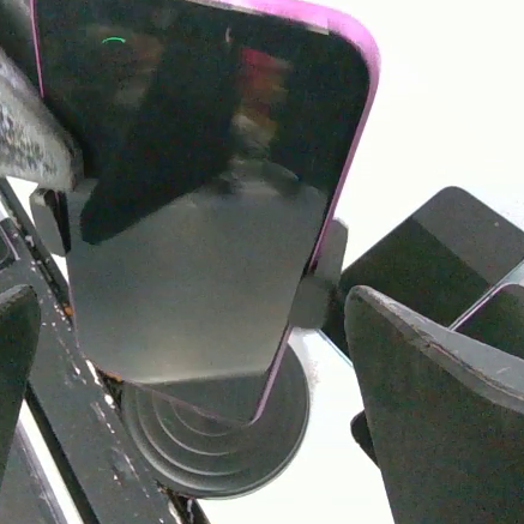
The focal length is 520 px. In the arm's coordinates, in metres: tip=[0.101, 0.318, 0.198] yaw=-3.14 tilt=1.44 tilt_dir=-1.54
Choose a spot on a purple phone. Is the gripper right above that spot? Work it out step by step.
Purple phone: at (208, 77)
Spot straight below the gripper: (190, 299)
Offset right in the image ≈ 0.015 m
Offset up in the image ≈ 0.021 m
Image right, in the arm's axes = (cos(yaw), sin(yaw)) = (cos(-3.14), sin(-3.14)) = (-1.000, -0.002)
Image up, in the arm's axes = (-sin(yaw), cos(yaw)) = (0.002, -1.000)
Move = offset right * image right + offset up * image up = 0.015 * (-1.000, -0.002) + 0.021 * (0.002, -1.000) = (-0.015, -0.021) m
Goal = tip + move = (0.101, 0.318) + (-0.015, -0.021) = (0.086, 0.297) m
Distance to move = sqrt((-0.015)^2 + (-0.021)^2) = 0.026 m
Lined up (within 0.02 m)? 0.026 >= 0.02, so no
